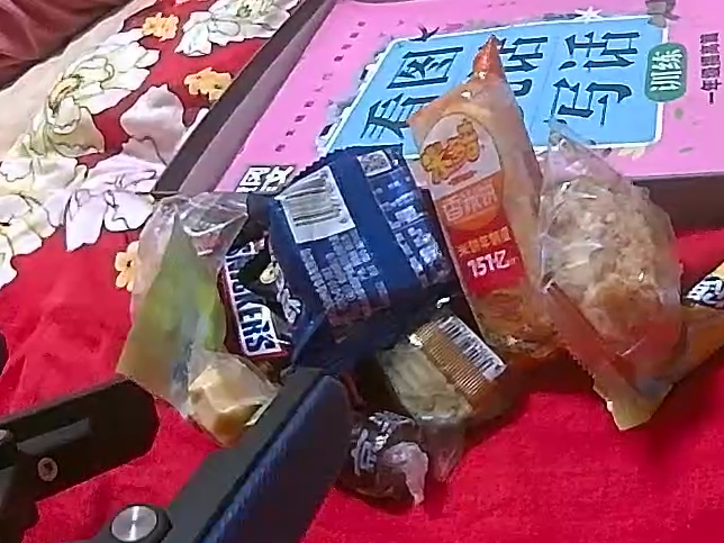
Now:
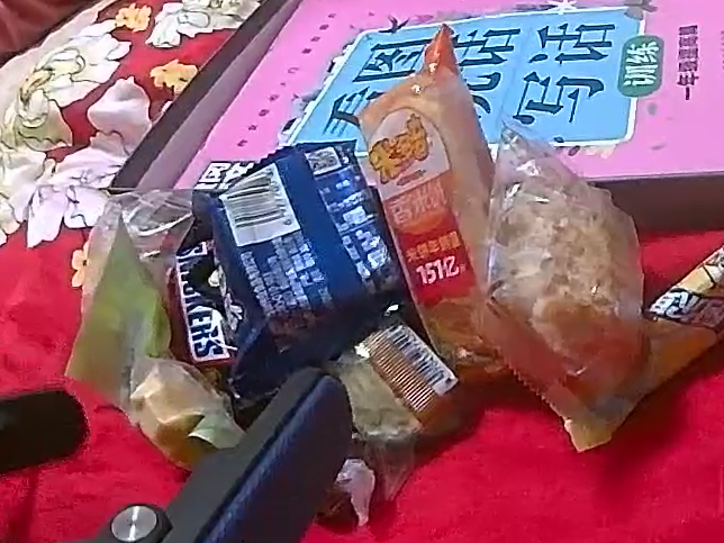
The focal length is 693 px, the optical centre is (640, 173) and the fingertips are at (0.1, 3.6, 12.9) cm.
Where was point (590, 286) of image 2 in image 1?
[637, 273]
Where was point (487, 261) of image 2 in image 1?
[539, 253]
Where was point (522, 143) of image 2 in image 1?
[569, 145]
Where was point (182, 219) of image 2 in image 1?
[234, 220]
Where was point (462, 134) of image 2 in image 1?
[511, 137]
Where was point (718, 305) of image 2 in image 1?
out of view
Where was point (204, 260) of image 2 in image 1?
[254, 259]
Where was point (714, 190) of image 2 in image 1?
out of view
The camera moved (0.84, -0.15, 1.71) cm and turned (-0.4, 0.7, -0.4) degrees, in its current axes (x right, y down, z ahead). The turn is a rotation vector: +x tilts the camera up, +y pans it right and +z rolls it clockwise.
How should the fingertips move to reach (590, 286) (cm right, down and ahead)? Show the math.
Match in image 1: (637, 273)
Lens distortion: small
Corrected for the turn = (637, 273) rotated by (0.4, -0.7, 0.4) degrees = (628, 268)
Disparity in x = 628 - 590 = 38 px
Pixels from centre = 628 - 640 = -12 px
Depth = (focal length × move right - pixels from centre × move ahead) / disparity = (693 × 0.84 - (-12) × 1.71) / 38 = (582.12 - (-20.52)) / 38 = 602.64 / 38 = 15.9 cm
Right of the camera = (x - centre x) × depth / focal length = (590 - 640) × 15.9 / 693 = -1.1 cm
Down from the camera = (y - centre y) × depth / focal length = (286 - 173) × 15.9 / 693 = 2.6 cm
Offset = (right, down, depth) - fingertips = (-1.1, 2.6, 15.9) - (0.1, 3.6, 12.9) = (-1.2, -1.0, 3.0) cm
Would the fingertips close on that exact spot? no
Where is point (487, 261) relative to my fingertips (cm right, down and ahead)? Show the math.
Match in image 1: (539, 253)
Lens distortion: small
Corrected for the turn = (539, 253) rotated by (0.4, -0.7, 0.4) degrees = (530, 248)
Disparity in x = 530 - 487 = 43 px
Pixels from centre = 530 - 640 = -110 px
Depth = (focal length × move right - pixels from centre × move ahead) / disparity = (693 × 0.84 - (-110) × 1.71) / 43 = (582.12 - (-188.1)) / 43 = 770.22 / 43 = 17.9 cm
Right of the camera ≈ -4.1 cm
Down from the camera ≈ 2.3 cm
Offset = (right, down, depth) - fingertips = (-4.1, 2.3, 17.9) - (0.1, 3.6, 12.9) = (-4.2, -1.3, 5.0) cm
Would the fingertips close on that exact spot? no
